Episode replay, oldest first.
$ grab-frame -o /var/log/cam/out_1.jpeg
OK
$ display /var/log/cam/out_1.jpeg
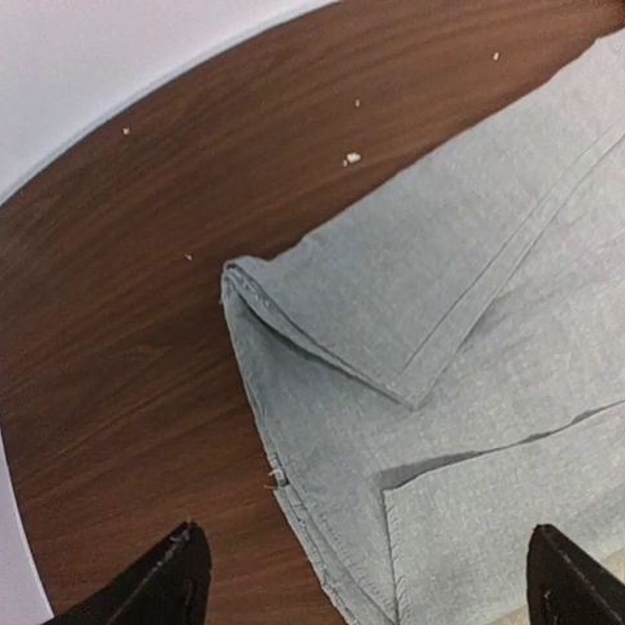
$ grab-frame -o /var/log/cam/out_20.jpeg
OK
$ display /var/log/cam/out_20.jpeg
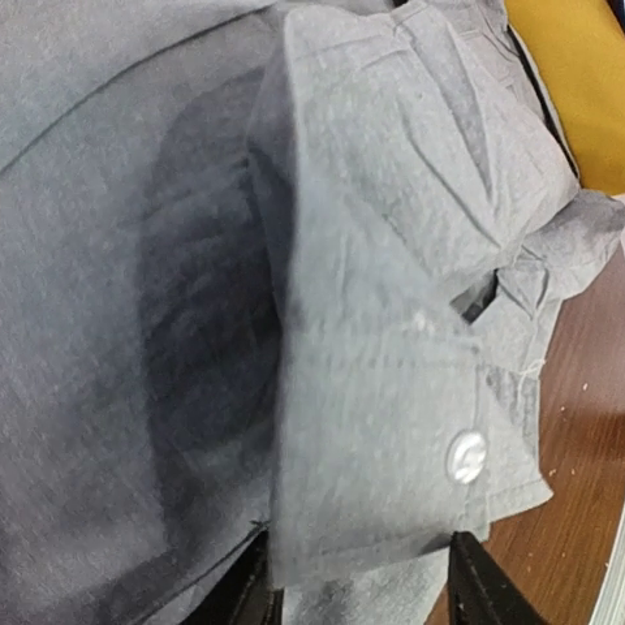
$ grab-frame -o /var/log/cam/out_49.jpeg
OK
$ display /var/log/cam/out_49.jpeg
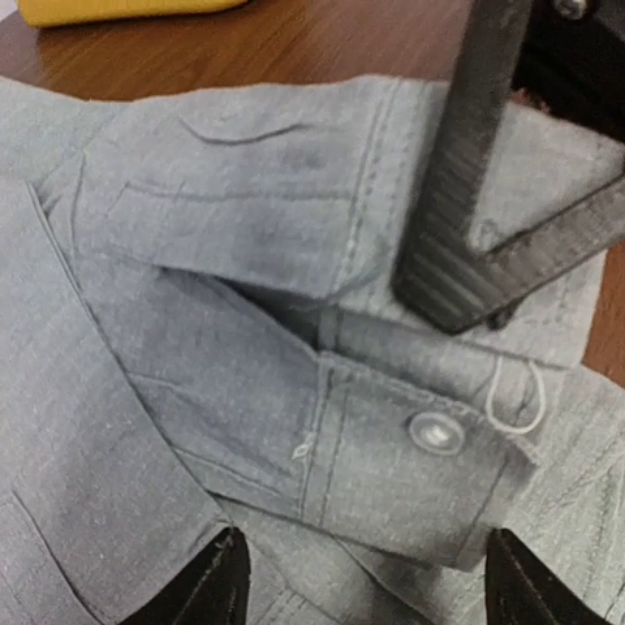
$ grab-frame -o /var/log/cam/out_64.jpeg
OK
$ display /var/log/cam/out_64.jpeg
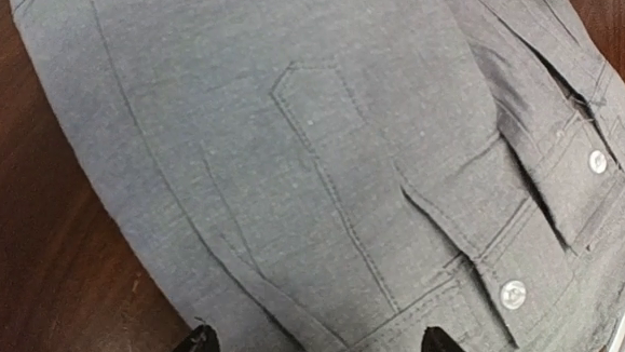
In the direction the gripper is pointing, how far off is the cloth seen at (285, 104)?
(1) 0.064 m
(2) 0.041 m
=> (1)
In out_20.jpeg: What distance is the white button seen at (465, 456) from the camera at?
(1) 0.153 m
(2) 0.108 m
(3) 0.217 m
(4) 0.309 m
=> (2)
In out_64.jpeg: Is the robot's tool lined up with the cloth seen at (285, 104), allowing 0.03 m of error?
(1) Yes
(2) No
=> (2)
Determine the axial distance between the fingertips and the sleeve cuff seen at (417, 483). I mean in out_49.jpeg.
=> 0.010 m
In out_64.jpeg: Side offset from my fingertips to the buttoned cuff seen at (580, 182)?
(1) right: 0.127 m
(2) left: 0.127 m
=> (1)
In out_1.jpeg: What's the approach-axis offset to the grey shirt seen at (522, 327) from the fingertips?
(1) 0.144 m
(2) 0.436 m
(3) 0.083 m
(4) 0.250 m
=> (1)
